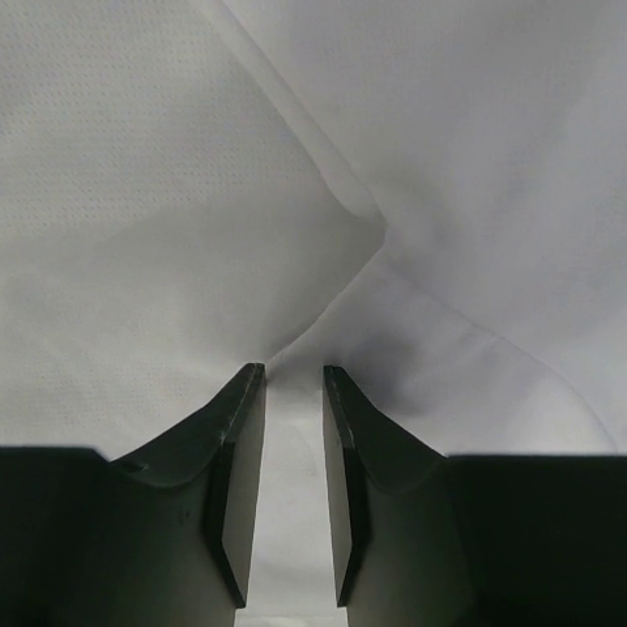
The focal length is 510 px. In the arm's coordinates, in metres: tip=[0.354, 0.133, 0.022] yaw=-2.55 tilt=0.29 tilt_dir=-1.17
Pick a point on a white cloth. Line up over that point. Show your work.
White cloth: pixel (143, 196)
Where the gripper would land: (288, 354)
Error right in the image ≈ -0.036 m
Error up in the image ≈ 0.052 m
Image right, in the arm's axes = (cos(yaw), sin(yaw)) = (cos(-2.55), sin(-2.55)) = (-0.830, -0.558)
Image up, in the arm's axes = (-sin(yaw), cos(yaw)) = (0.558, -0.830)
Move = error right * image right + error up * image up = -0.036 * (-0.830, -0.558) + 0.052 * (0.558, -0.830) = (0.059, -0.023) m
Target = tip + move = (0.354, 0.133) + (0.059, -0.023) = (0.413, 0.110) m
Length of the move = sqrt(0.059^2 + (-0.023)^2) = 0.063 m
Lined up before the move (within 0.02 m)? 0.063 >= 0.02, so no
